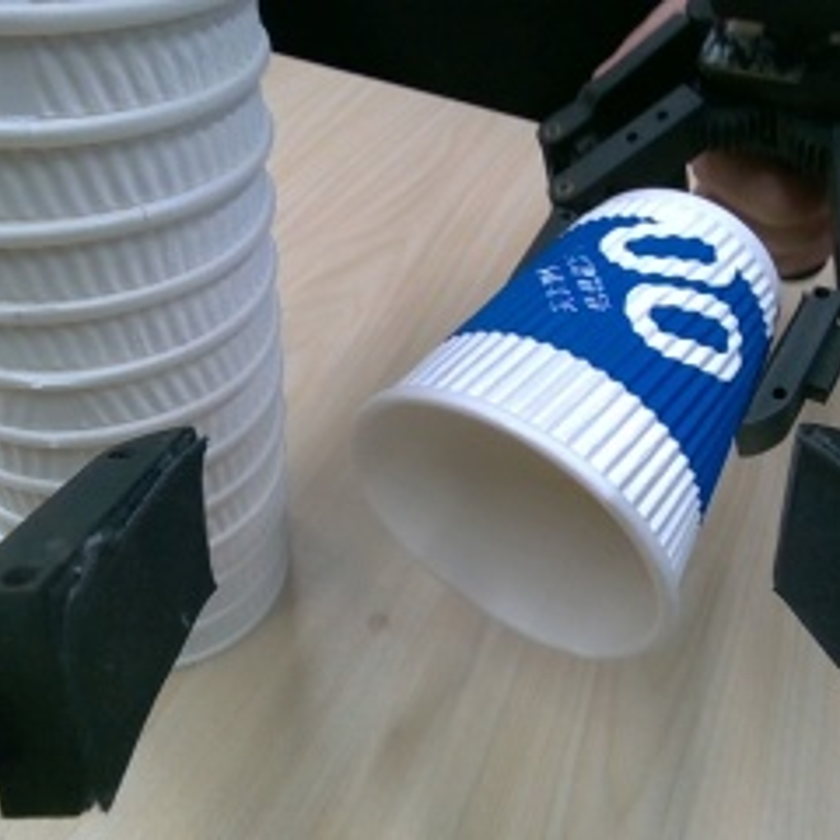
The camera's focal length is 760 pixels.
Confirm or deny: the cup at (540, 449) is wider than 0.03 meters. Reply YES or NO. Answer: YES
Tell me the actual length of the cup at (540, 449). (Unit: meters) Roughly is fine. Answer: 0.10
